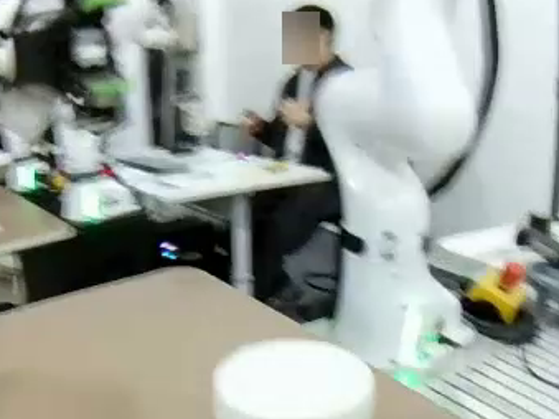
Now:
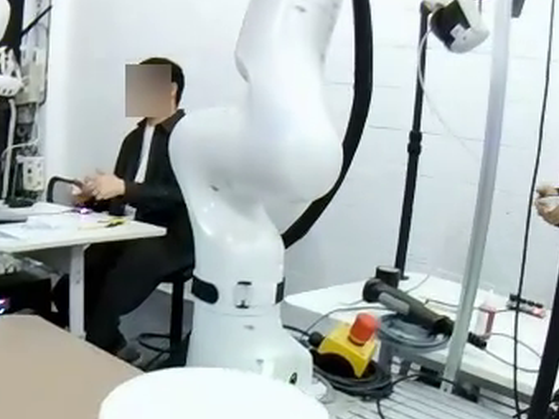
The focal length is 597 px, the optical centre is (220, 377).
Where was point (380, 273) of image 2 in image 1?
[532, 218]
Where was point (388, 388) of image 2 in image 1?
[534, 334]
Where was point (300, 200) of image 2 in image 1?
[438, 158]
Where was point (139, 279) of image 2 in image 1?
[302, 221]
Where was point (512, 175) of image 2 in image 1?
out of view
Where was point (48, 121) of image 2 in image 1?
[206, 68]
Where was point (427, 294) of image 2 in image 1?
out of view
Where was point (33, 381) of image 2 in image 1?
[196, 329]
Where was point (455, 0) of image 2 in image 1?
out of view
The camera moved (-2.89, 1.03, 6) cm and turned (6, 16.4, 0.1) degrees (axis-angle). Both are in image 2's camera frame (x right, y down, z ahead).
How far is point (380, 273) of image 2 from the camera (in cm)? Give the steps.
Same point in image 1: (532, 218)
Lens distortion: too large to triangulate
Estimated depth: about 119.7 cm
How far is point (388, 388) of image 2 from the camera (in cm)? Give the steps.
Same point in image 1: (534, 334)
Lens distortion: too large to triangulate
Estimated depth: about 90.4 cm
